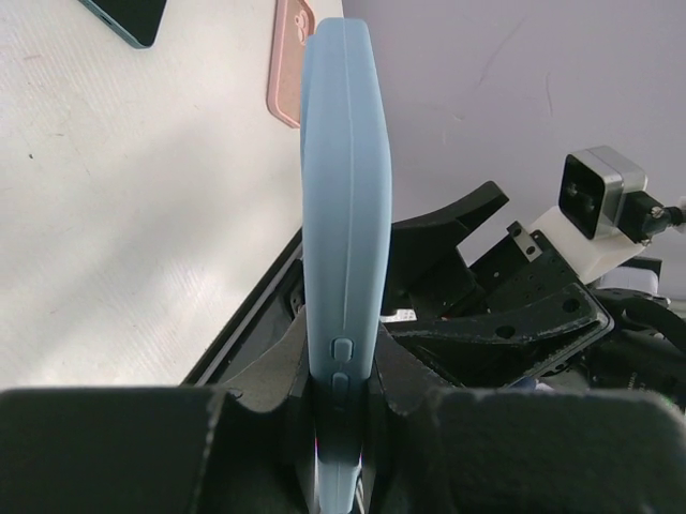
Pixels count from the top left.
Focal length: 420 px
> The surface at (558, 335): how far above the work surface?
291 mm
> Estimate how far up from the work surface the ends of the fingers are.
209 mm
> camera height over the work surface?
261 mm
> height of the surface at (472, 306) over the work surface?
245 mm
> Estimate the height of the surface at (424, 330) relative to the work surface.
227 mm
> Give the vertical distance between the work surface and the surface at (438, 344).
234 mm
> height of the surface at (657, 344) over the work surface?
353 mm
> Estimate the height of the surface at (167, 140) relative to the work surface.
0 mm
